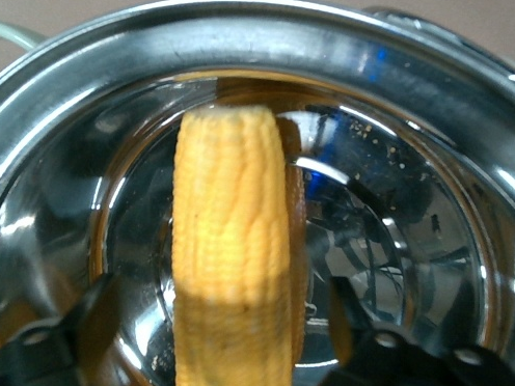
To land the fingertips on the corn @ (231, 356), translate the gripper 0.00 m to the right, 0.01 m down and 0.03 m back.
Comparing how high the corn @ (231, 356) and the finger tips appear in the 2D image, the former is lower.
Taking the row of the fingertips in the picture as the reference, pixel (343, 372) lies below it.
